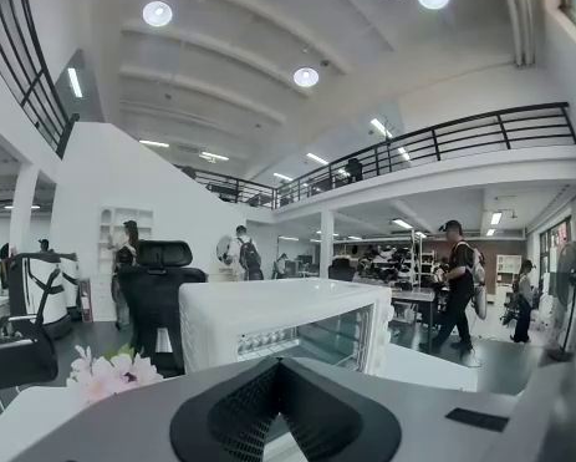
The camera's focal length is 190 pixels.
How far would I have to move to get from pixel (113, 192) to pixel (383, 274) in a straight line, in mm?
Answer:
5625 millimeters
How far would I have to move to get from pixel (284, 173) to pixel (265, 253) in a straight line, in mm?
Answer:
3932 millimeters
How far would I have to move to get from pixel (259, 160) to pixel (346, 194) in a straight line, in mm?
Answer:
5062 millimeters
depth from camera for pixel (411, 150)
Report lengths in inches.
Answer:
143.7 inches
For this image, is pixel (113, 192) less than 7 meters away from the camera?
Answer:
yes
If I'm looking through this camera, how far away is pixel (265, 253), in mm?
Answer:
7652 millimeters
